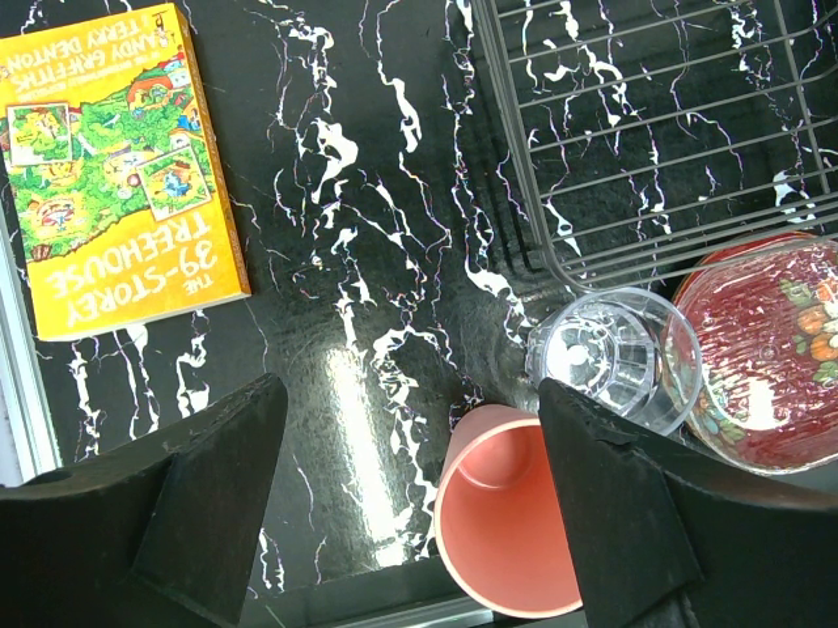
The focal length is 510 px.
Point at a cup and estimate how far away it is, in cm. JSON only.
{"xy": [502, 542], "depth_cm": 26.6}
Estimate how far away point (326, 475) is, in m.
0.350
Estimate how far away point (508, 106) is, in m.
0.349
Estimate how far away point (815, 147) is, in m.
0.349
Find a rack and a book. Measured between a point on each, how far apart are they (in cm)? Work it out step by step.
Rack: at (723, 111), depth ≈ 35.0 cm
Book: at (111, 160), depth ≈ 32.9 cm
Difference in the image plane ≈ 41.3 cm
Depth difference = 35.0 − 32.9 = 2.1 cm
Distance = √(difference in the image plane² + depth difference²) = √(41.3² + 2.1²) = 41.4 cm
